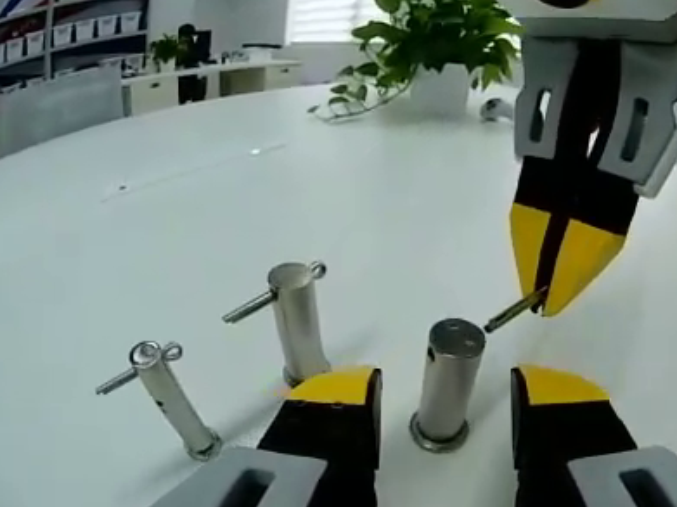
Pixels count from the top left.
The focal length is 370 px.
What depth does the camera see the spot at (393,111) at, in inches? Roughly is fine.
31
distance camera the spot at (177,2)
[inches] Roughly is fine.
151
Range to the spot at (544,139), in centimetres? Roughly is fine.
13
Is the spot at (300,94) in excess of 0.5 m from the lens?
Yes
